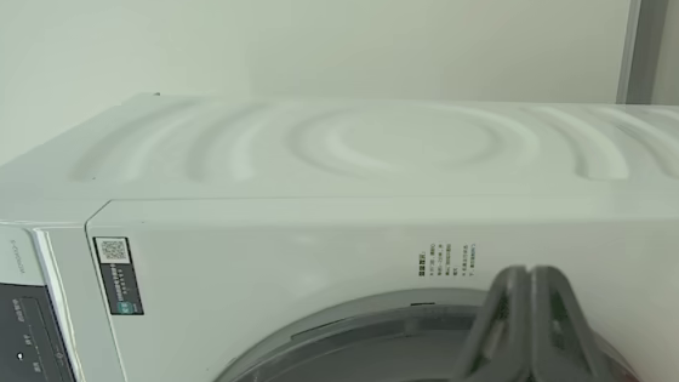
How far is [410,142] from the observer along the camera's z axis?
621 millimetres

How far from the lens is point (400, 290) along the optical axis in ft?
1.488

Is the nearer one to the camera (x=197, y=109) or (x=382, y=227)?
(x=382, y=227)

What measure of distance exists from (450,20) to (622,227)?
59.0 centimetres

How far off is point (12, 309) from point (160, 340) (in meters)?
0.125

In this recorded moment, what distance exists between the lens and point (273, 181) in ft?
1.809

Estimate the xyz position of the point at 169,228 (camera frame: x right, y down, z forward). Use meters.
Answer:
(-0.120, 0.030, 0.487)

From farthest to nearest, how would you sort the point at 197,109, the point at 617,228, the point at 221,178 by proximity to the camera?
1. the point at 197,109
2. the point at 221,178
3. the point at 617,228

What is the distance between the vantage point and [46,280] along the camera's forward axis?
1.753 feet

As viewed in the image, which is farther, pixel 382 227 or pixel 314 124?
pixel 314 124

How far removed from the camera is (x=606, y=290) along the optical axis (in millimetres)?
426

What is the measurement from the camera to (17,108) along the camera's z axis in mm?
1061

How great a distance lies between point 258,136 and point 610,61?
569 millimetres

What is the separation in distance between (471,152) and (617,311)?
0.713ft

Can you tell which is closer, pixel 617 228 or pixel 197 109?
pixel 617 228

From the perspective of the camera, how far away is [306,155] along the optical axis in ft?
2.005

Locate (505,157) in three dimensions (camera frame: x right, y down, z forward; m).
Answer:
(0.152, -0.034, 0.556)

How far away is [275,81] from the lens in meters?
1.002

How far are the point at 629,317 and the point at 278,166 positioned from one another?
336 millimetres

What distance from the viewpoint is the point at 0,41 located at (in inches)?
40.64

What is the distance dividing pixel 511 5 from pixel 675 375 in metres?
0.641

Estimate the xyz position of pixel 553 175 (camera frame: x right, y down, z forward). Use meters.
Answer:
(0.182, -0.017, 0.504)

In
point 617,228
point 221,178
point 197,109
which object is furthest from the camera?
point 197,109
